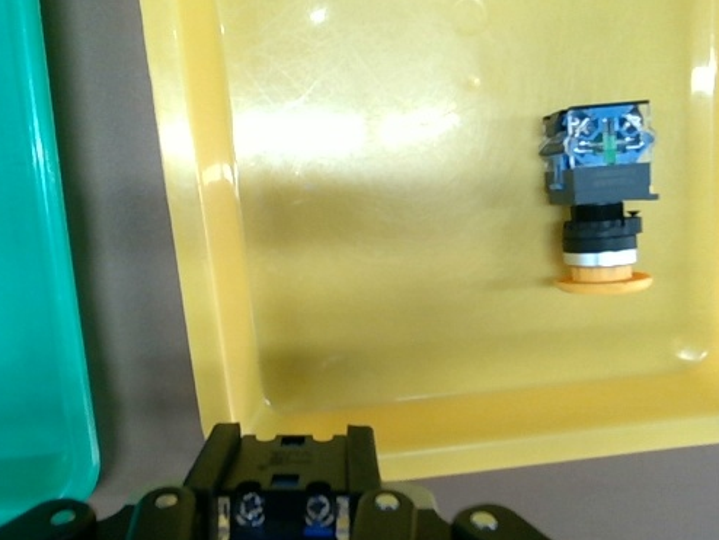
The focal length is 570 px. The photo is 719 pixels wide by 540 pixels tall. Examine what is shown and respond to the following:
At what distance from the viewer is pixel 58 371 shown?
0.240m

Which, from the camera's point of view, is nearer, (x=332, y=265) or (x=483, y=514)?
(x=483, y=514)

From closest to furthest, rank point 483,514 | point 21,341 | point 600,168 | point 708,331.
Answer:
point 483,514 → point 600,168 → point 21,341 → point 708,331

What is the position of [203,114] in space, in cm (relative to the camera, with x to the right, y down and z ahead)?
(-6.3, -6.3, 22.3)

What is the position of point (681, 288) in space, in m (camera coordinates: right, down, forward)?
(0.152, 0.009, 0.272)

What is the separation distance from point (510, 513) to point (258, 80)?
0.195 m

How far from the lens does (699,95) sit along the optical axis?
256 millimetres

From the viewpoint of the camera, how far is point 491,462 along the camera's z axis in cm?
25.3

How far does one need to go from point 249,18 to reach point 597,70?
154 mm

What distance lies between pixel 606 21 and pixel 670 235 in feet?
0.333

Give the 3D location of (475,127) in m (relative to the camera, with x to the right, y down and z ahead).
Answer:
(0.051, -0.063, 0.250)

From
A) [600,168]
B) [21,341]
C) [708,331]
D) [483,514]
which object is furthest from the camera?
[708,331]

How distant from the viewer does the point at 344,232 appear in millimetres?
254

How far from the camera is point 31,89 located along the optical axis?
213 mm

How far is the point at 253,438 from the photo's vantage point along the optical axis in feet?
0.493

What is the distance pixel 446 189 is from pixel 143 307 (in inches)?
5.82

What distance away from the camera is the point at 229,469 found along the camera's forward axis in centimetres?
13.5

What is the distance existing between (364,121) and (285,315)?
9.4cm

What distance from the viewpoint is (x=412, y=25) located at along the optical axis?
24.0 centimetres

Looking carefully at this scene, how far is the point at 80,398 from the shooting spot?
23.8 cm

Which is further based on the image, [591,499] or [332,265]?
[591,499]

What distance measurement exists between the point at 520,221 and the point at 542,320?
0.048 metres

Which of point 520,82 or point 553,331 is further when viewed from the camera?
point 553,331
